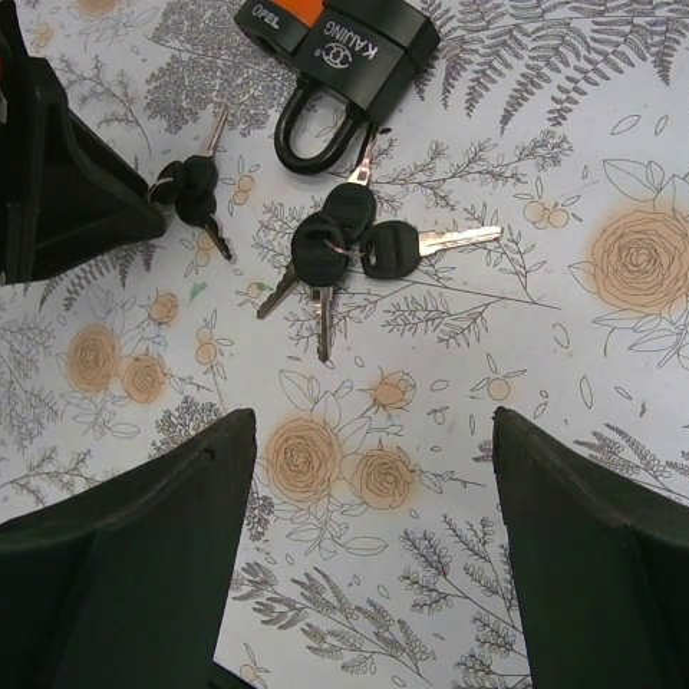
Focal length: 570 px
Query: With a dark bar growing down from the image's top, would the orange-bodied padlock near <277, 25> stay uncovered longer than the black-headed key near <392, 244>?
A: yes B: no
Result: B
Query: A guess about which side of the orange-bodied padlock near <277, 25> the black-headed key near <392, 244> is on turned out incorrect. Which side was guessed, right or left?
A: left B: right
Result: A
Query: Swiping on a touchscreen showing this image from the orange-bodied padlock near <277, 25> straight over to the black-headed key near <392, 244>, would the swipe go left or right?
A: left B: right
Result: B
